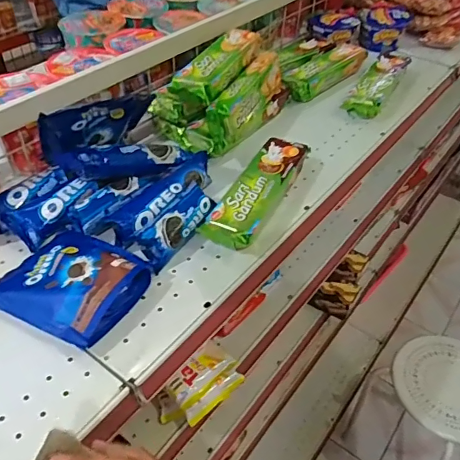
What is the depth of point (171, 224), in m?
0.547
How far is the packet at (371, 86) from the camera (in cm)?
84.0
